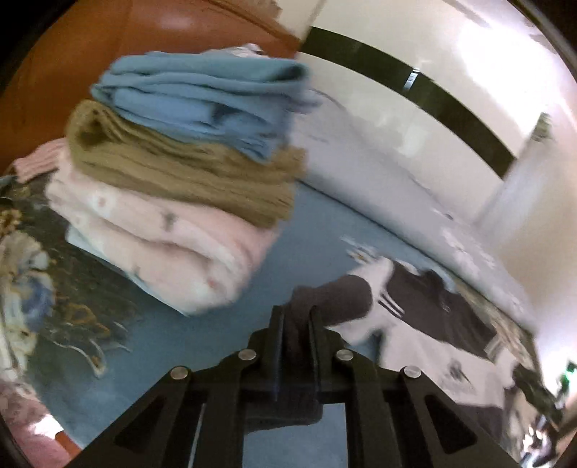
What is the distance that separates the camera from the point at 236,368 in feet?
0.207

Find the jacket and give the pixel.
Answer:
(433, 306)

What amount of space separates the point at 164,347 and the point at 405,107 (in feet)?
3.438

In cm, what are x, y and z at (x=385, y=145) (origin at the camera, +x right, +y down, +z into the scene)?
(35.5, -39.7, 71.1)

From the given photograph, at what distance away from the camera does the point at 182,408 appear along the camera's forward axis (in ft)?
0.147

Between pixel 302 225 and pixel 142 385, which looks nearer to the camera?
pixel 142 385

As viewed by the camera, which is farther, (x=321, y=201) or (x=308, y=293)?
(x=321, y=201)

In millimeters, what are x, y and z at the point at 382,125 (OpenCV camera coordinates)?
(386, -527, 764)

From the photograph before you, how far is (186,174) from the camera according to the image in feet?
0.367

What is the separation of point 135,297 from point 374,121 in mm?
981

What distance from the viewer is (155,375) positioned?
135mm

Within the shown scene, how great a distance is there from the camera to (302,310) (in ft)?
0.417

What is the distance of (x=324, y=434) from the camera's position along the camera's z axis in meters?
0.132

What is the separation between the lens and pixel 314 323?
3.83 inches

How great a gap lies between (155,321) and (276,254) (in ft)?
0.488

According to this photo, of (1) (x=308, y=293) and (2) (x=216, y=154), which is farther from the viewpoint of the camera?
(1) (x=308, y=293)

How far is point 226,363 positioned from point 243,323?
0.419 feet

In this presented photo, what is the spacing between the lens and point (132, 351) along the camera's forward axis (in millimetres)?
140
